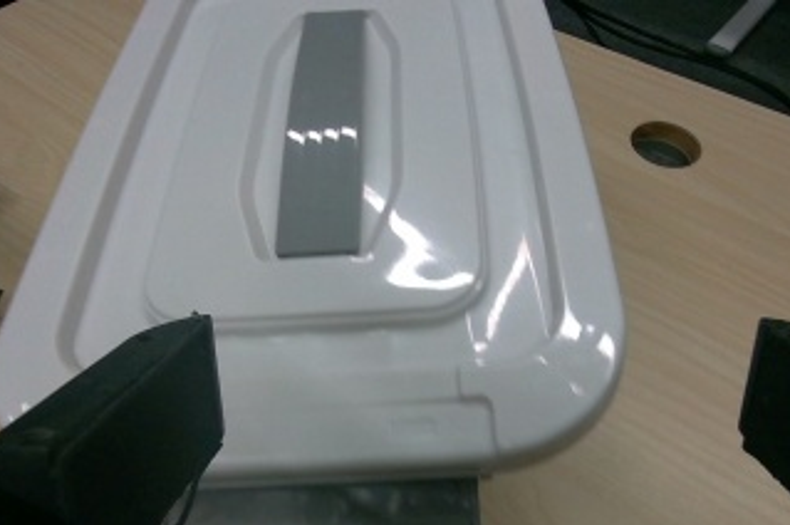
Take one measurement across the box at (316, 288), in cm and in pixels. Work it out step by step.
Actual size: about 17.1 cm
Endpoints: (18, 288), (617, 288)
Size in pixels = 617 - 18 = 599 px
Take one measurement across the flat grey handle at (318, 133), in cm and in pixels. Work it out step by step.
Actual size: about 2.7 cm
Endpoints: (285, 132), (359, 135)
Size in pixels = sqrt((359 - 285)^2 + (135 - 132)^2) = 74 px
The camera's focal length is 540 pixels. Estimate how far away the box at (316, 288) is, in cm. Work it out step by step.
Distance from the camera = focal length * actual size / size in pixels = 540 * 17.1 / 599 = 15.4 cm
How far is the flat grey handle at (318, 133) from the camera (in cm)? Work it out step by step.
Distance from the camera = focal length * actual size / size in pixels = 540 * 2.7 / 74 = 19.7 cm
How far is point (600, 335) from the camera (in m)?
0.142
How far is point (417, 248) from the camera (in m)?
0.161
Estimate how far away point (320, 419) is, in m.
0.136
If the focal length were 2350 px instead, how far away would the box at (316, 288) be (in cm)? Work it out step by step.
Distance from the camera = focal length * actual size / size in pixels = 2350 * 17.1 / 599 = 67.1 cm
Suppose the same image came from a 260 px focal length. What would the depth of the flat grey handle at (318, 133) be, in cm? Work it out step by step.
Distance from the camera = focal length * actual size / size in pixels = 260 * 2.7 / 74 = 9.5 cm
